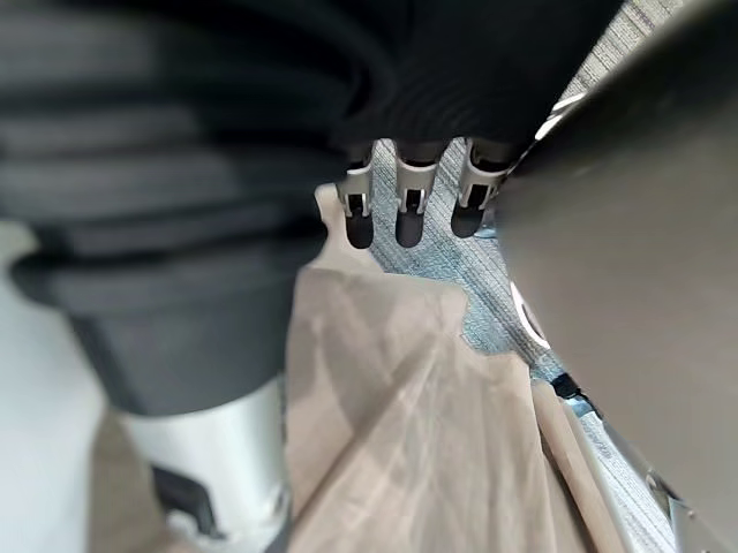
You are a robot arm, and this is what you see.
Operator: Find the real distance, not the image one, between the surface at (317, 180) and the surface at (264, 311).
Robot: 1 inch
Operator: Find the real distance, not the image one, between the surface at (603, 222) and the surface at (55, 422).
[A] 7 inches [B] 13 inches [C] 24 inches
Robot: [A] 7 inches
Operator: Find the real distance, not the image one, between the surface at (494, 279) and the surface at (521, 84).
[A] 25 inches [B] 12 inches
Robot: [A] 25 inches
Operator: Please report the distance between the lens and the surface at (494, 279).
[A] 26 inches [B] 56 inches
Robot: [A] 26 inches
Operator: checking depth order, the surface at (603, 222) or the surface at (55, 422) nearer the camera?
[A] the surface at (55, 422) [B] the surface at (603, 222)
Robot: [B] the surface at (603, 222)
